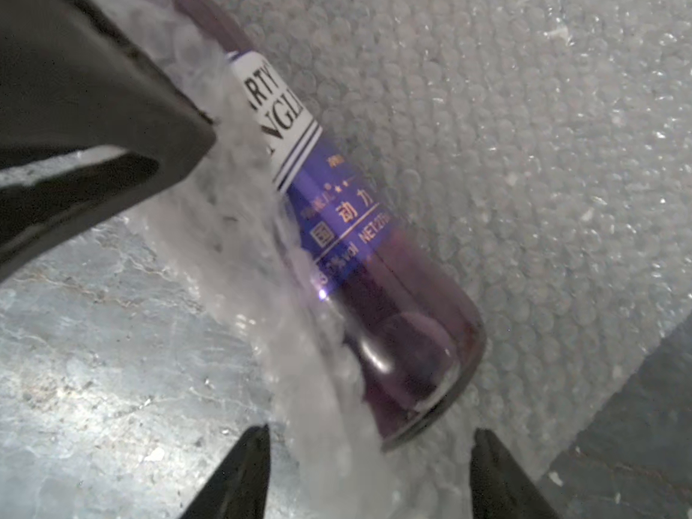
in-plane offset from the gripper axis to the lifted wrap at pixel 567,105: Right 3 inches, up 2 inches
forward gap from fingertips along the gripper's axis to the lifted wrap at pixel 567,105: 5 inches
